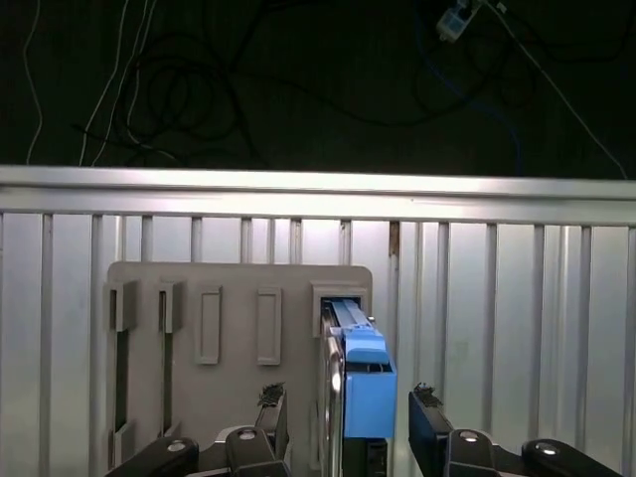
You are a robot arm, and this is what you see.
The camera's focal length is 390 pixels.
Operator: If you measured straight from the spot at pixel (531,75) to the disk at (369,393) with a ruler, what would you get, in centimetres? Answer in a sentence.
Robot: As the crow flies, the spot at pixel (531,75) to the disk at (369,393) is 127.1 centimetres.
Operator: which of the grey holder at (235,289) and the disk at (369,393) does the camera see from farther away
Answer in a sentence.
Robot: Between the grey holder at (235,289) and the disk at (369,393), the greater distance from the camera belongs to the grey holder.
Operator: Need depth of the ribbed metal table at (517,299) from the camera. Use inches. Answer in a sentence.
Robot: In this image, the depth of the ribbed metal table at (517,299) is roughly 12.6 inches.
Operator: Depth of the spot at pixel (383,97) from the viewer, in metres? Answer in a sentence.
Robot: The estimated depth of the spot at pixel (383,97) from the camera is 1.131 metres.
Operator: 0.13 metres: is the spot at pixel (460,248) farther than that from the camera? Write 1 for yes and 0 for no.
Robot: 1
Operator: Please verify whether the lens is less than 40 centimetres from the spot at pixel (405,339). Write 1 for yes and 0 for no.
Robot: 1
